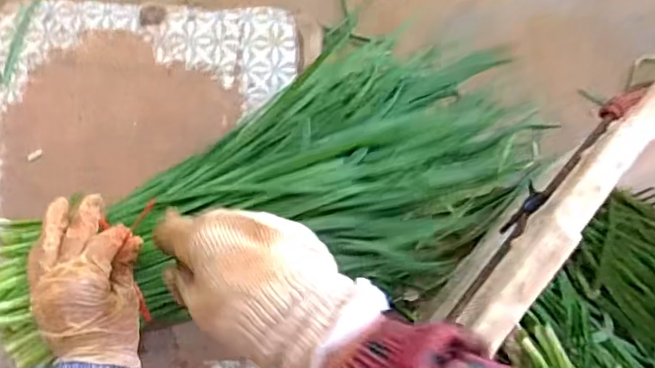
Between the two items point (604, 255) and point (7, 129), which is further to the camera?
point (604, 255)

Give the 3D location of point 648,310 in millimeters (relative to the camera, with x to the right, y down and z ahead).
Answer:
(361, 153, 707)

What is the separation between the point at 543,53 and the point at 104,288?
0.814 m

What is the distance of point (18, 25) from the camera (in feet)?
1.685

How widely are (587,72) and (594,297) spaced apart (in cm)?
37.9

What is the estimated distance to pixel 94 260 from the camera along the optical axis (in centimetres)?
34.6

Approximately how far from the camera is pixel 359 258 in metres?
0.486

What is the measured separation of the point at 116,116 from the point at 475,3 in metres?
0.606

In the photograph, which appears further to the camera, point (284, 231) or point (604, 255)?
point (604, 255)

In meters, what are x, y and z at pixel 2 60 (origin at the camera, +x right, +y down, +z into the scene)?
(-0.327, -0.126, 0.501)

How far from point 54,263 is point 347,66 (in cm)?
30.1

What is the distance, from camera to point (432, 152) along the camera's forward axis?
1.632ft

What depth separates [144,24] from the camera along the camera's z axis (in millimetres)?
543

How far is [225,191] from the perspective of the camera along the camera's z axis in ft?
1.419

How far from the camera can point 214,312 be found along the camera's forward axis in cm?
28.6

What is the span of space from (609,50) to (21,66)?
825mm

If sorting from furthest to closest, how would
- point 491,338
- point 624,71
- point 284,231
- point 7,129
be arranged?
point 624,71, point 7,129, point 491,338, point 284,231

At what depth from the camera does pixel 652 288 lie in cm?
71.9

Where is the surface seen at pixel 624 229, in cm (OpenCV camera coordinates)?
(34.0, 6.1, 73.1)

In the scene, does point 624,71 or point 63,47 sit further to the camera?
point 624,71

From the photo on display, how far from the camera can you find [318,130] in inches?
18.74

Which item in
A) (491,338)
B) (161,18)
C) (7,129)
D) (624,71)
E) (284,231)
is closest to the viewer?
(284,231)

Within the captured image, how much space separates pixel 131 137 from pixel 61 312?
22.2 centimetres
